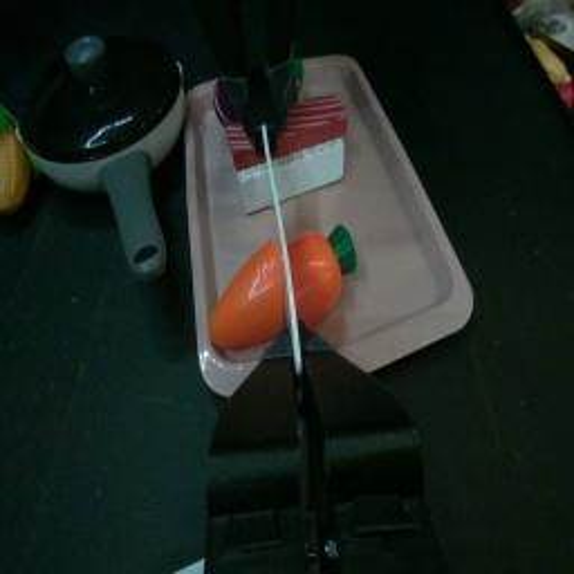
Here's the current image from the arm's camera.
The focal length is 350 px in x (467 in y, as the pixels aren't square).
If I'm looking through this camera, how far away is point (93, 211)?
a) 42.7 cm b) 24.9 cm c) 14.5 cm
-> b) 24.9 cm
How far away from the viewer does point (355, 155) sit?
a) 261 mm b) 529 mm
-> a) 261 mm
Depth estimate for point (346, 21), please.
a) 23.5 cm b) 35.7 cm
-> b) 35.7 cm
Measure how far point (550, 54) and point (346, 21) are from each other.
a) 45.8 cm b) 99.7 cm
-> a) 45.8 cm
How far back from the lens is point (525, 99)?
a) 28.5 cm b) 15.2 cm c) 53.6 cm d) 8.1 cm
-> a) 28.5 cm
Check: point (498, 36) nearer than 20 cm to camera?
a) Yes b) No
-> b) No
